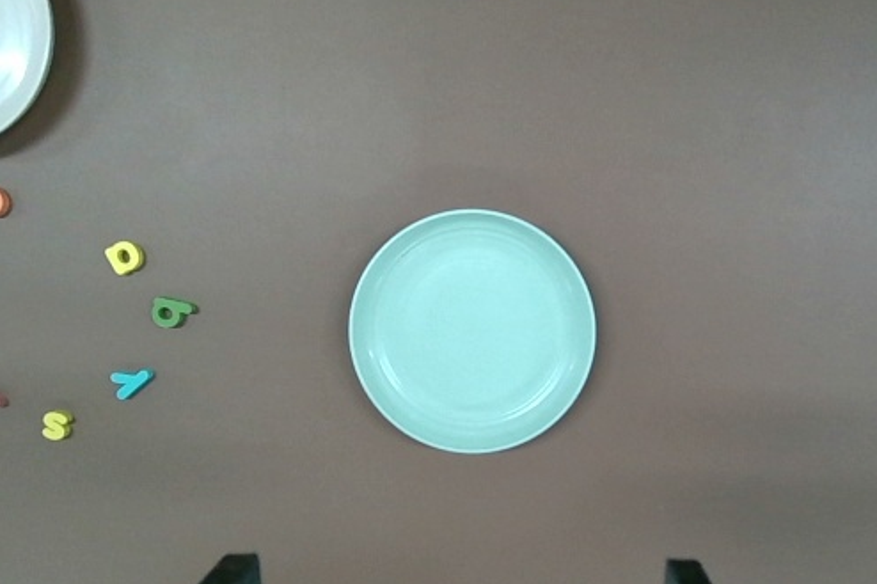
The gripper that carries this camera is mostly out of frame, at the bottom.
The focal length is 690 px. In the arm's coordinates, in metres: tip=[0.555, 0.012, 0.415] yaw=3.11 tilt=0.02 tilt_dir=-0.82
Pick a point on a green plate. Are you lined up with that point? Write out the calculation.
Green plate: pixel (473, 331)
Spot straight below the gripper: (503, 345)
Error right in the image ≈ -0.025 m
Error up in the image ≈ 0.012 m
Image right, in the arm's axes = (cos(yaw), sin(yaw)) = (cos(3.11), sin(3.11)) = (-1.000, 0.032)
Image up, in the arm's axes = (-sin(yaw), cos(yaw)) = (-0.032, -1.000)
Move = error right × image right + error up × image up = -0.025 × (-1.000, 0.032) + 0.012 × (-0.032, -1.000) = (0.025, -0.013) m
Target = tip + move = (0.555, 0.012) + (0.025, -0.013) = (0.580, -0.001) m
Length of the move = √(0.025² + (-0.013)²) = 0.028 m
Lined up (within 0.02 m)? 0.028 ≥ 0.02, so no
